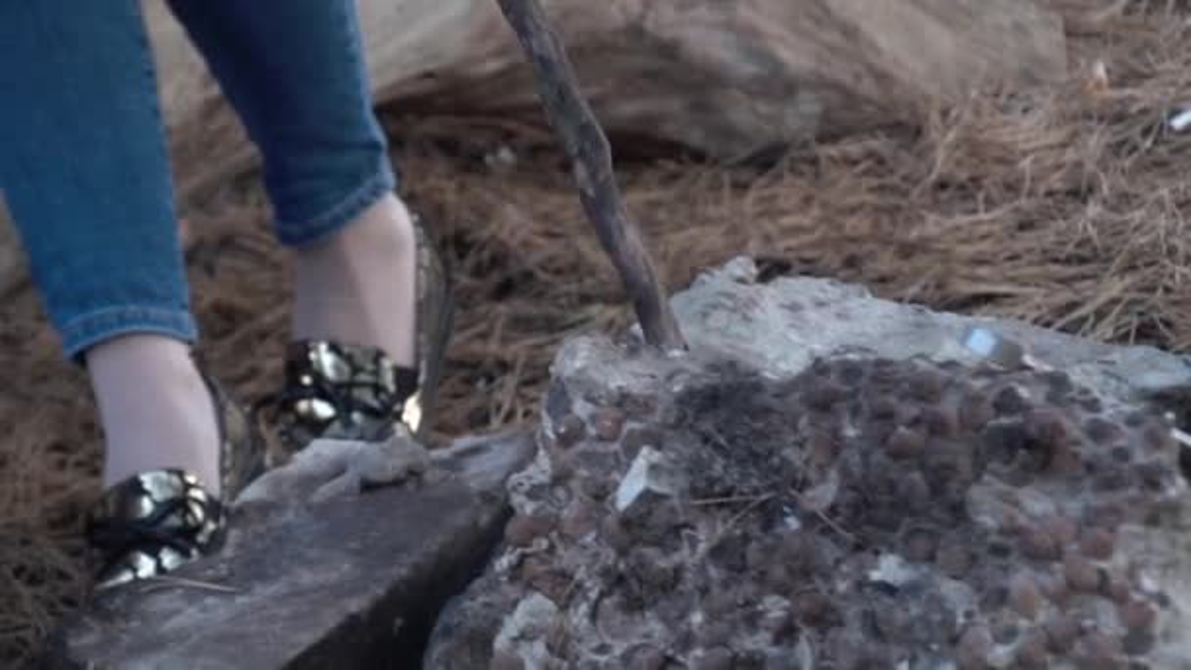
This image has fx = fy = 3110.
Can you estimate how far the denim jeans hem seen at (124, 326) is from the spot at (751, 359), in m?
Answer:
About 0.62 m.
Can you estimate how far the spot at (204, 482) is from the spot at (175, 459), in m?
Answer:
About 0.03 m.
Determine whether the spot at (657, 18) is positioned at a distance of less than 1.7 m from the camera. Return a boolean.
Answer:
False
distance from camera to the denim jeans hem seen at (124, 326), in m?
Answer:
About 2.71 m.
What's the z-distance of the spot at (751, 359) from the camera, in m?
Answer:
About 2.38 m.
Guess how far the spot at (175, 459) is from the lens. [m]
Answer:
About 2.72 m.
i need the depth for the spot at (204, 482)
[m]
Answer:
About 2.71 m.
